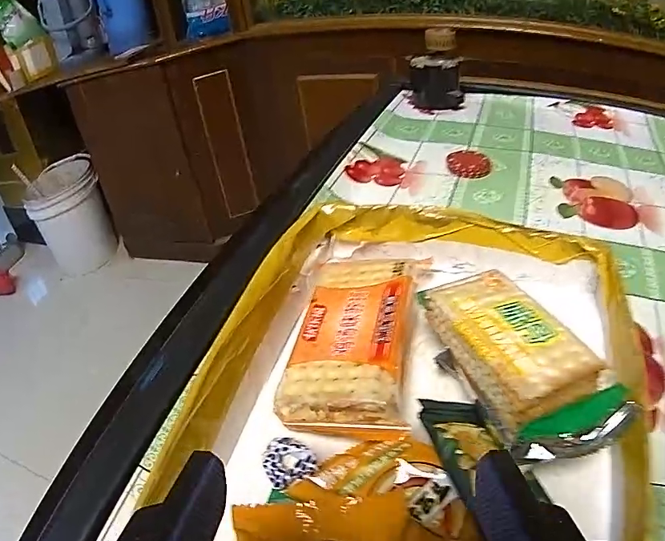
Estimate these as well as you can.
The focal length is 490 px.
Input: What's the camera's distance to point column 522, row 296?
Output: 9.0 inches.
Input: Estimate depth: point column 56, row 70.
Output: 55.0 inches.
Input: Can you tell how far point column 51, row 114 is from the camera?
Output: 65.3 inches.
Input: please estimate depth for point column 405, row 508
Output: 6.1 inches.
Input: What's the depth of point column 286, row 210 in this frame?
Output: 15.3 inches.
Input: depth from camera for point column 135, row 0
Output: 49.2 inches.
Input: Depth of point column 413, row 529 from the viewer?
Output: 6.0 inches.
